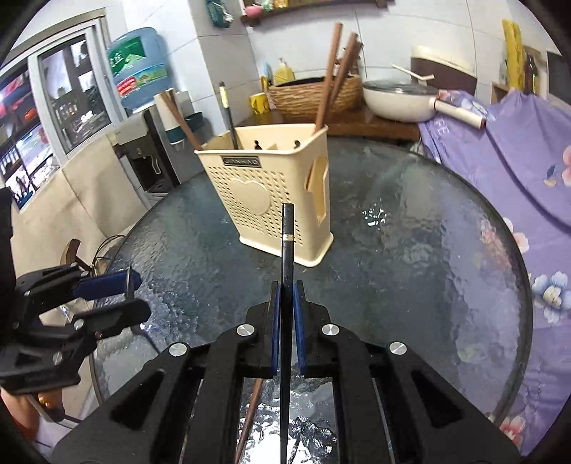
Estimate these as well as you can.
> Is it the spot at pixel (x=456, y=189) or the spot at pixel (x=317, y=78) that's farther from the camera? Reply in plain English.
Between the spot at pixel (x=456, y=189) and the spot at pixel (x=317, y=78), the one lying at greater depth is the spot at pixel (x=317, y=78).
> From where the camera is, is the spot at pixel (x=372, y=50) the more distant one compared to the spot at pixel (x=474, y=222)? Reply YES or NO.
YES
> Is the spot at pixel (x=449, y=147) more remote from the camera than the spot at pixel (x=242, y=233)? Reply YES or NO.
YES
> What distance is there between the spot at pixel (x=317, y=78) and the spot at pixel (x=242, y=233)? Reply in plain English.
The distance separating the spot at pixel (x=317, y=78) and the spot at pixel (x=242, y=233) is roughly 0.934 m.
